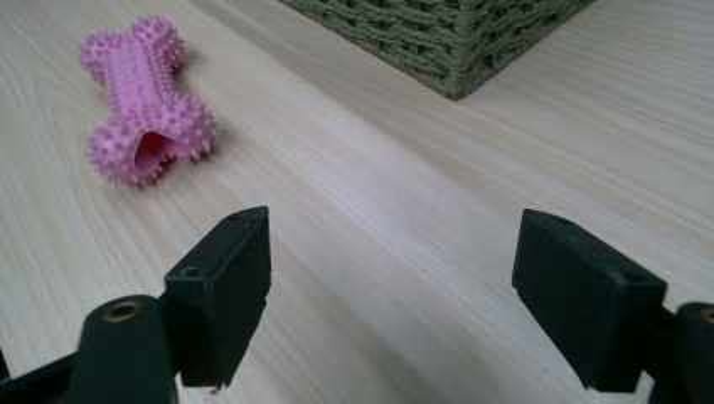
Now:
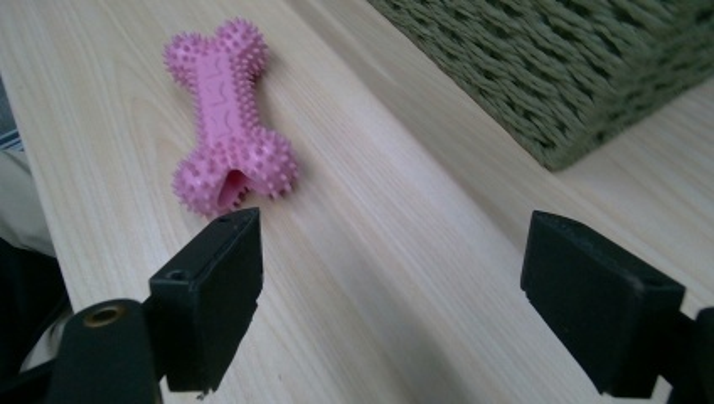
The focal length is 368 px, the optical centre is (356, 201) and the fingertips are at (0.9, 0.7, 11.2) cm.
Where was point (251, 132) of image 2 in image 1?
[164, 96]
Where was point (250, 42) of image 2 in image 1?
[163, 33]
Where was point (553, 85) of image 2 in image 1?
[430, 12]
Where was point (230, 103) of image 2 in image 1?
[144, 79]
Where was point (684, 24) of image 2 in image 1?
out of view
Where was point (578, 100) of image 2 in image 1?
[451, 15]
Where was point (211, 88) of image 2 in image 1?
[125, 71]
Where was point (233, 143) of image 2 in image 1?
[146, 109]
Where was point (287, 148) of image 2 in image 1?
[200, 106]
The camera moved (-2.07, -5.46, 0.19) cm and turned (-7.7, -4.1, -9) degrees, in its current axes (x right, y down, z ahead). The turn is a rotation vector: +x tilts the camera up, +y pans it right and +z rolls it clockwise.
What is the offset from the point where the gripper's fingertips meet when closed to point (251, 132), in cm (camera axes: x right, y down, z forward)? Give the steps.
Match in image 1: (164, 96)
Lens distortion: small
Without the rotation = (164, 96) rotated by (7.7, 4.1, 9) degrees = (210, 17)
Parallax in y = 17 − 132 = -115 px
Pixels from centre = 17 − 201 = -184 px
Depth = (focal length × move down − pixels from centre × move ahead) ÷ parallax = (368 × (-5.46) − (-184) × 0.19) ÷ (-115) = (-2009.28 − (-34.96)) ÷ (-115) = -1974.32 ÷ (-115) = 17.2 cm
Right of the camera = (x − centre x) × depth ÷ focal length = (251 − 356) × 17.2 ÷ 368 = -4.9 cm
Down from the camera = (y − centre y) × depth ÷ focal length = (132 − 201) × 17.2 ÷ 368 = -3.2 cm
From the fingertips = (right, down, depth) − fingertips = (-4.9, -3.2, 17.2) − (0.9, 0.7, 11.2) = (-5.8, -3.9, 6.0) cm
Is that point where the fingertips would close? no
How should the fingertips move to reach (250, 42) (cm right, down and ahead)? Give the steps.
Match in image 1: (163, 33)
Lens distortion: small
Without the rotation = (163, 33) rotated by (7.7, 4.1, 9) degrees = (215, -52)
Parallax in y = -52 − 42 = -94 px
Pixels from centre = -52 − 201 = -253 px
Depth = (focal length × move down − pixels from centre × move ahead) ÷ parallax = (368 × (-5.46) − (-253) × 0.19) ÷ (-94) = (-2009.28 − (-48.07)) ÷ (-94) = -1961.21 ÷ (-94) = 20.9 cm
Right of the camera = (x − centre x) × depth ÷ focal length = (250 − 356) × 20.9 ÷ 368 = -6.0 cm
Down from the camera = (y − centre y) × depth ÷ focal length = (42 − 201) × 20.9 ÷ 368 = -9.0 cm
From the fingertips = (right, down, depth) − fingertips = (-6.0, -9.0, 20.9) − (0.9, 0.7, 11.2) = (-6.9, -9.7, 9.7) cm
Is that point where the fingertips would close? no
